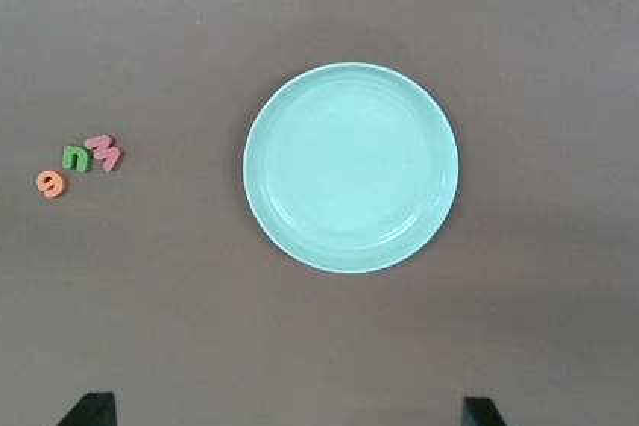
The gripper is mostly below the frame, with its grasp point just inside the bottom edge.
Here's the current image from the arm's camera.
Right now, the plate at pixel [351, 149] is 0.408 m from the gripper tips.
